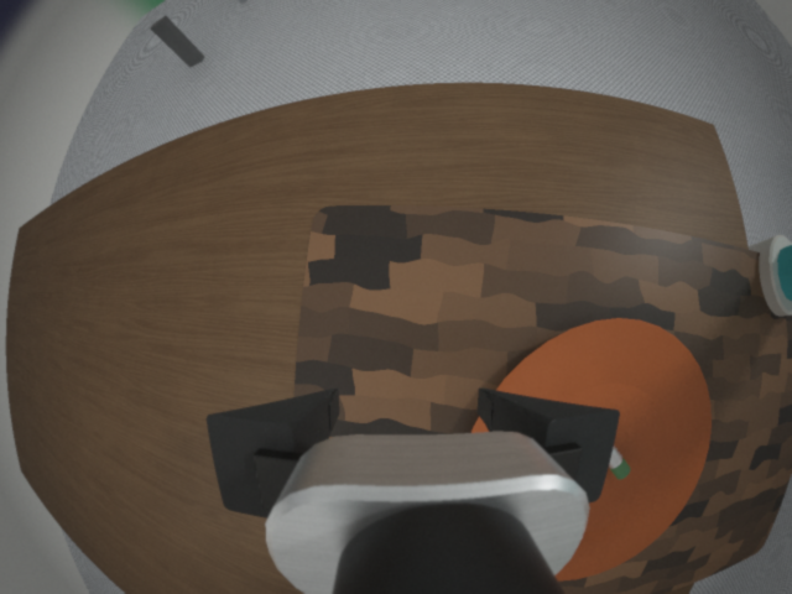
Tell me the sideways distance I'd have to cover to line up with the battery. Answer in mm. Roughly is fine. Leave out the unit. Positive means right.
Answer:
+167
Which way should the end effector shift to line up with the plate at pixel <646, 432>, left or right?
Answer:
right
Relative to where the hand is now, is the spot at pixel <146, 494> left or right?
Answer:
left
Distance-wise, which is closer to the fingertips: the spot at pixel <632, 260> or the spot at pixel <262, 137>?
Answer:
spot at pixel <632, 260>
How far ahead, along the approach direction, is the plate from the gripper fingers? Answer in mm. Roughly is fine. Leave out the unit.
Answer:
24
